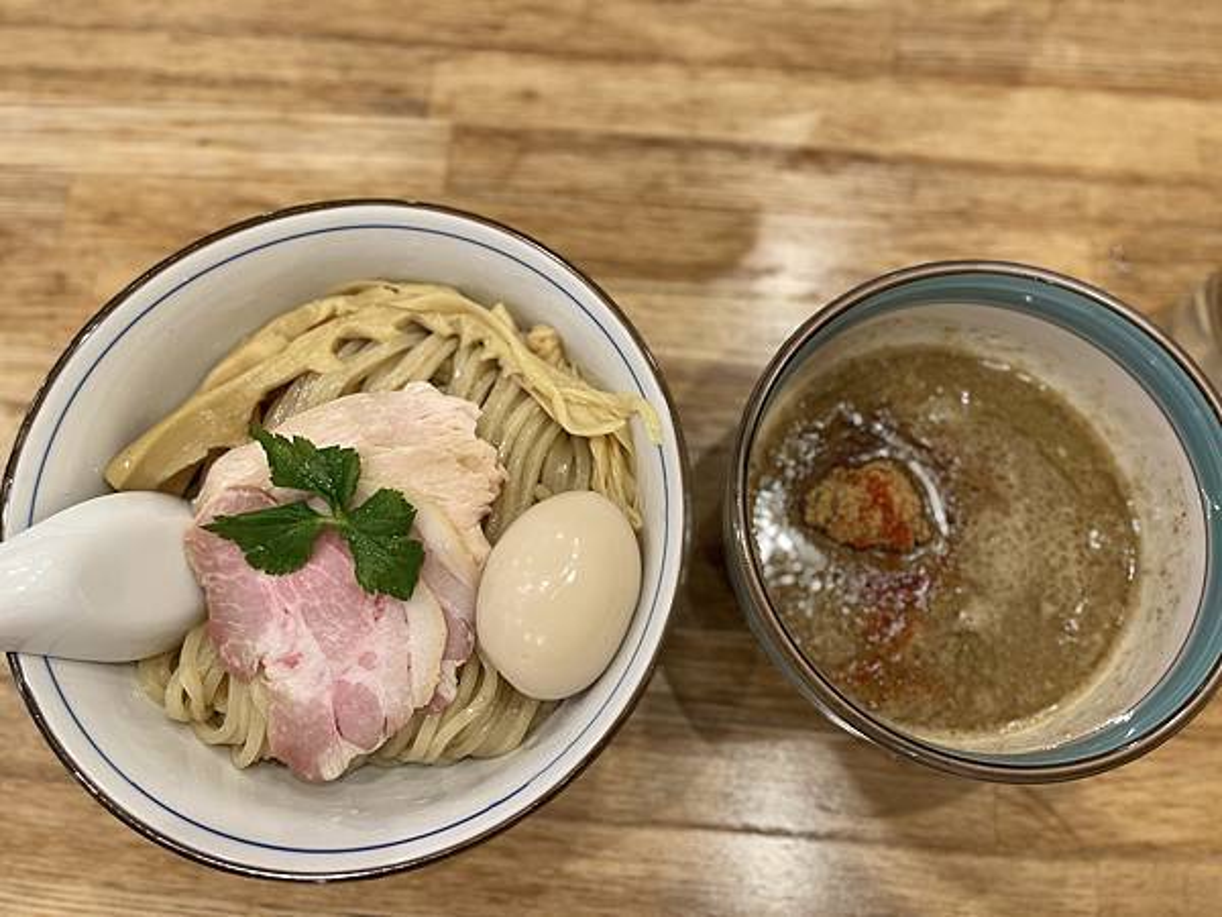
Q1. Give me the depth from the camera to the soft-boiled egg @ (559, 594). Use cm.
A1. ~44.6 cm

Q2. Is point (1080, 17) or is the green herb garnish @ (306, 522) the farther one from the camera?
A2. Point (1080, 17)

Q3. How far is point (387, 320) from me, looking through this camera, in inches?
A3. ~19.2 in

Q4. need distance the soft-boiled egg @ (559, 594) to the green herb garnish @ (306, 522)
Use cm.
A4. ~7.0 cm

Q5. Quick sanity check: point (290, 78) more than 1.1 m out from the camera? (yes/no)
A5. No

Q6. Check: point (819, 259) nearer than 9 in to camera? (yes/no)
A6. No

